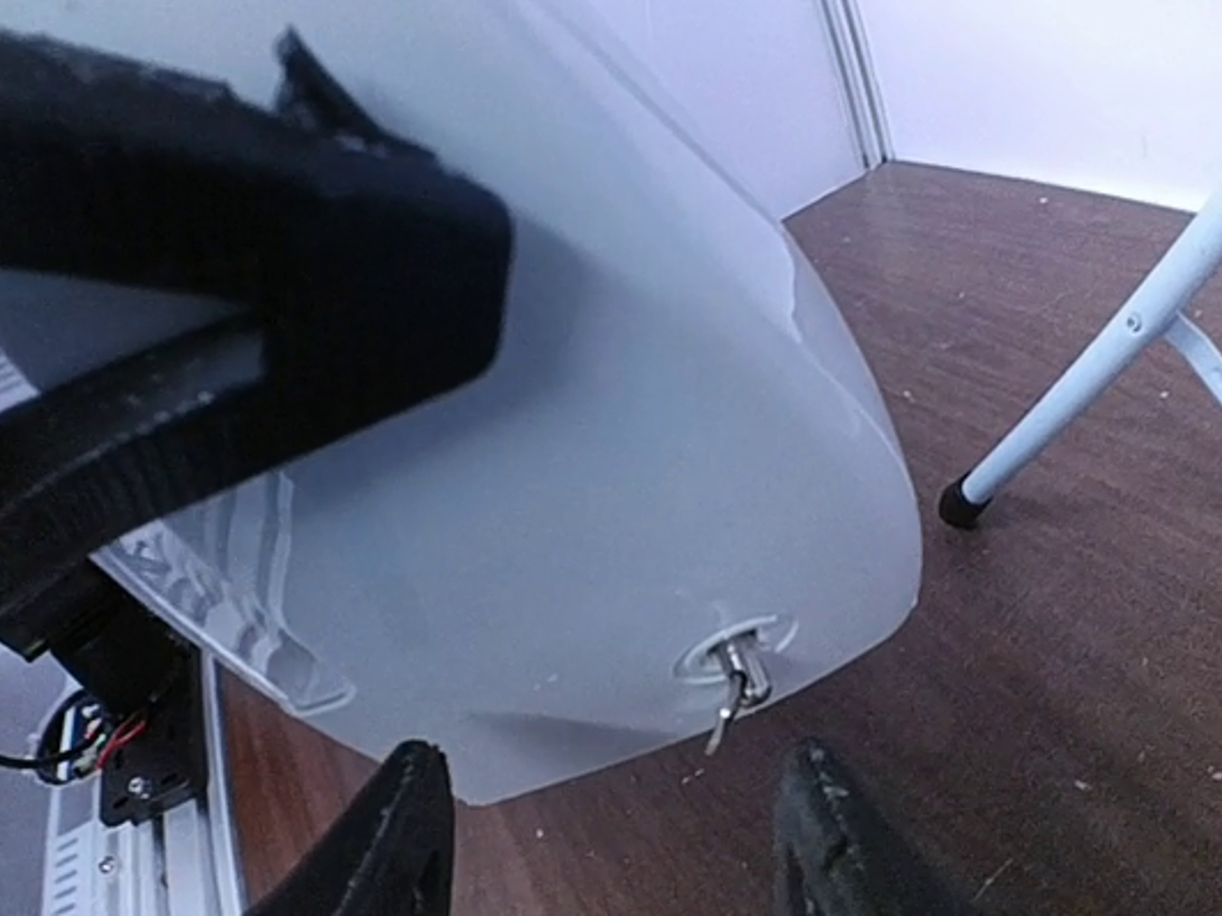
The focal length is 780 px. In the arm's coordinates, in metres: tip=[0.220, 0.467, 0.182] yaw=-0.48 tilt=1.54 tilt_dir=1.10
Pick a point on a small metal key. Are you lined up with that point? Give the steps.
Small metal key: at (737, 682)
Going straight down, the gripper lands at: (610, 776)
Error right in the picture ≈ 0.017 m
Error up in the picture ≈ 0.021 m
Picture right, in the arm's axes = (cos(yaw), sin(yaw)) = (cos(-0.48), sin(-0.48)) = (0.887, -0.462)
Picture up, in the arm's axes = (-sin(yaw), cos(yaw)) = (0.462, 0.887)
Move = error right × picture right + error up × picture up = 0.017 × (0.887, -0.462) + 0.021 × (0.462, 0.887) = (0.025, 0.011) m
New position = tip + move = (0.220, 0.467) + (0.025, 0.011) = (0.245, 0.478) m
Distance to move = √(0.025² + 0.011²) = 0.027 m
Lined up (within 0.02 m)? 0.027 ≥ 0.02, so no
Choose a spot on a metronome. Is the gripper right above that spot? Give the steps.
Metronome: at (611, 410)
Going straight down, the gripper lands at: (610, 776)
Error right in the picture ≈ 0.018 m
Error up in the picture ≈ 0.002 m
Picture right, in the arm's axes = (cos(yaw), sin(yaw)) = (cos(-0.48), sin(-0.48)) = (0.887, -0.462)
Picture up, in the arm's axes = (-sin(yaw), cos(yaw)) = (0.462, 0.887)
Move = error right × picture right + error up × picture up = 0.018 × (0.887, -0.462) + 0.002 × (0.462, 0.887) = (0.017, -0.007) m
New position = tip + move = (0.220, 0.467) + (0.017, -0.007) = (0.237, 0.460) m
Distance to move = √(0.017² + (-0.007)²) = 0.018 m
Lined up (within 0.02 m)? 0.018 < 0.02, so yes
